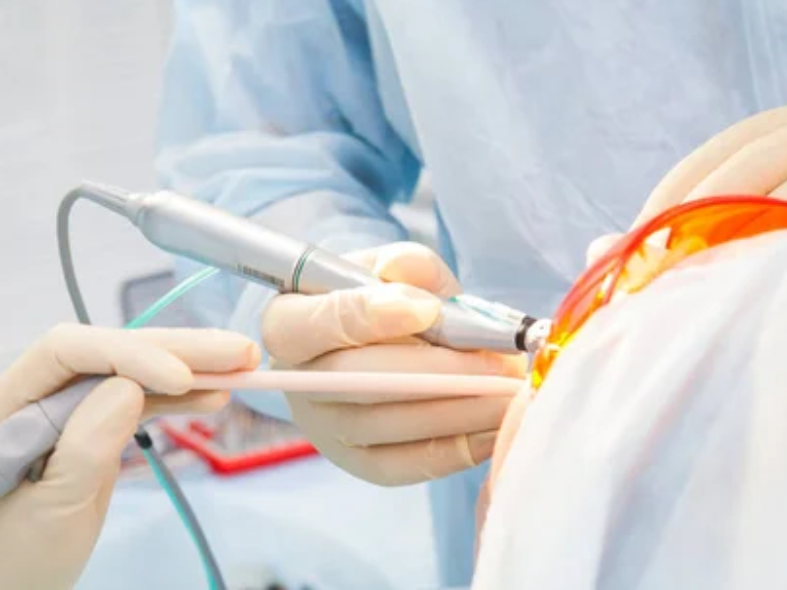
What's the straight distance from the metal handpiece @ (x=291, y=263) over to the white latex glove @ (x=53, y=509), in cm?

12.3 centimeters

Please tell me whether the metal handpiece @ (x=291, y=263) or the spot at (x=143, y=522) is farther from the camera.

The spot at (x=143, y=522) is more distant.

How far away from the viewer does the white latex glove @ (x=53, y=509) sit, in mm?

580 millimeters.

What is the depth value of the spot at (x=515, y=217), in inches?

Approximately 27.5 inches.

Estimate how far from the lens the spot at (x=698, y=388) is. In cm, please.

Close to 44.9 centimeters.

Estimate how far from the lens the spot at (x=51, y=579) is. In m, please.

The depth is 0.600 meters.

